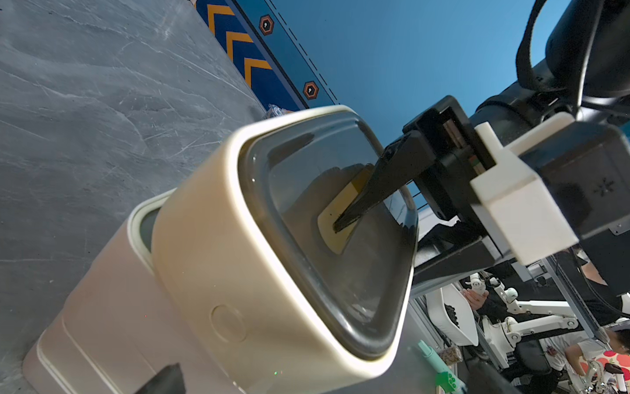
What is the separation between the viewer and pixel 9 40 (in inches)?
15.76

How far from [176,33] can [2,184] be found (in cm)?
47.4

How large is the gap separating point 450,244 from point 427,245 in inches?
0.94

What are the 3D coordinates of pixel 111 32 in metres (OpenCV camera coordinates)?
(-0.344, -0.261, 0.535)

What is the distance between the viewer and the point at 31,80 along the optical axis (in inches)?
15.50

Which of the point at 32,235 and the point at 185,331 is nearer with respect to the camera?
the point at 185,331

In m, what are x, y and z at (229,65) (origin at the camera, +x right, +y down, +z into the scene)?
(-0.213, -0.309, 0.778)

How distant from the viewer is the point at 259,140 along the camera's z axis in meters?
0.126

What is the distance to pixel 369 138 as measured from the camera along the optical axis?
246 millimetres

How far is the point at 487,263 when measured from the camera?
0.179 m

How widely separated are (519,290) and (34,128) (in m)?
1.327

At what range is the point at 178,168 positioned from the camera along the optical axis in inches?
19.40

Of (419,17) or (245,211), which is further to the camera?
(419,17)

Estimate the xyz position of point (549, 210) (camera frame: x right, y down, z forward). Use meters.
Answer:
(0.083, 0.005, 0.101)

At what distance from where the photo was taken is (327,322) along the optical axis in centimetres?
11.1

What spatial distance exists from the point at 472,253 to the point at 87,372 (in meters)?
0.272

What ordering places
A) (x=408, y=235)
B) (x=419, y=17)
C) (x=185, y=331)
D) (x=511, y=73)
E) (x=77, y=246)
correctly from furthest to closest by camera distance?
(x=419, y=17) > (x=511, y=73) > (x=77, y=246) > (x=408, y=235) > (x=185, y=331)

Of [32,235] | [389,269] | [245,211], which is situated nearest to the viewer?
[245,211]

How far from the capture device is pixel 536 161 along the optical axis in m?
0.106

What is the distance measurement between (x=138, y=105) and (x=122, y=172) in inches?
5.27

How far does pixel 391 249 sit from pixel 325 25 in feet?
2.377

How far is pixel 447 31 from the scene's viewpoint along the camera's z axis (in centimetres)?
65.9

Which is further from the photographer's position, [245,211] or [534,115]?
[534,115]
